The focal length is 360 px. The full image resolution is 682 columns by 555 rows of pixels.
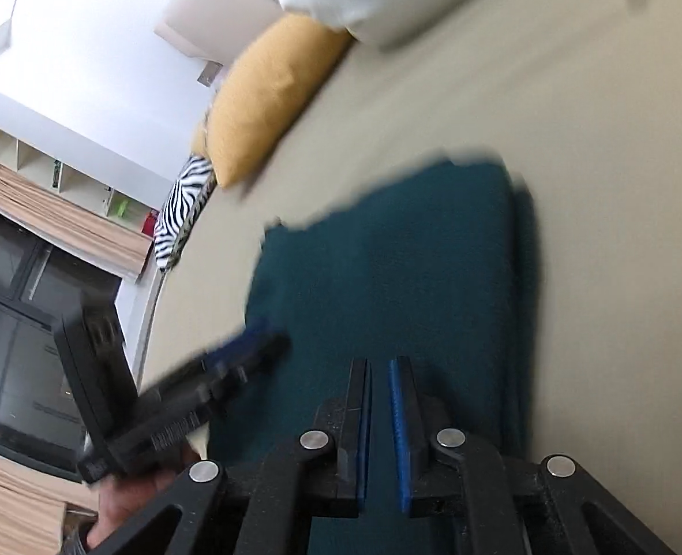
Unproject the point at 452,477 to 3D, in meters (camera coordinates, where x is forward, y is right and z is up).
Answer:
(0.068, 0.024, -0.045)

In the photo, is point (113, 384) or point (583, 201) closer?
point (583, 201)

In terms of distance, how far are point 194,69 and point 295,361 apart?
1.99 meters

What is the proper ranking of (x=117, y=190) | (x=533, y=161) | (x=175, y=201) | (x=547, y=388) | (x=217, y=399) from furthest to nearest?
1. (x=117, y=190)
2. (x=175, y=201)
3. (x=217, y=399)
4. (x=533, y=161)
5. (x=547, y=388)

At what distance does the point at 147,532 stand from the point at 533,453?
0.475ft

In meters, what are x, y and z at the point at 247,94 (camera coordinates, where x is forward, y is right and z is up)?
(0.522, -0.161, 0.299)

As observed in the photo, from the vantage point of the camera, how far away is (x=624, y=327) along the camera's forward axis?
11.3 cm

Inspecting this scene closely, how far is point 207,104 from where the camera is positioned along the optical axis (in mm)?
1804

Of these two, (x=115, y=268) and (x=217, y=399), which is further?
(x=115, y=268)

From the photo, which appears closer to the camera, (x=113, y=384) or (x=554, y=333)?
(x=554, y=333)

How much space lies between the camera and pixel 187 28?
4.277ft

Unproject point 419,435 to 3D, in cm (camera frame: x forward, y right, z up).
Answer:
(8.0, 1.8, -3.9)

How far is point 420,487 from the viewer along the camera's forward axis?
0.07 metres

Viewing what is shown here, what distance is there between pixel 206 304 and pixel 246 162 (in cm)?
23.0

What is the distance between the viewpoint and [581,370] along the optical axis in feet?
0.40

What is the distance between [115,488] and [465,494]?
10.03 inches

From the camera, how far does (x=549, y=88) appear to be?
183 millimetres

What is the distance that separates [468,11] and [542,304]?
0.31 metres

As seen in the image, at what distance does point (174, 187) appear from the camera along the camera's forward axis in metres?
0.90

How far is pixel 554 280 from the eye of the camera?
0.15m

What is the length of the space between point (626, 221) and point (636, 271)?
1.03 inches

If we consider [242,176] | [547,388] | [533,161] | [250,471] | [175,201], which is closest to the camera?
[250,471]

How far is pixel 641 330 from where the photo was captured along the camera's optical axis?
107 millimetres
